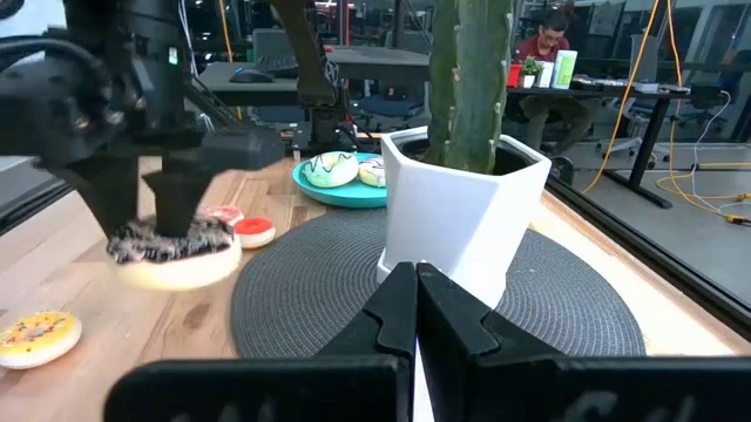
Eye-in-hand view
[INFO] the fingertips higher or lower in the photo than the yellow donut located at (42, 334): Higher.
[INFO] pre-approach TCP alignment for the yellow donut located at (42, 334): 10 in left, 5 in down.
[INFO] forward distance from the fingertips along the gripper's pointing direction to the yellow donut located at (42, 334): 5 in.
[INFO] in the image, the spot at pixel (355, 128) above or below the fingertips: Above.
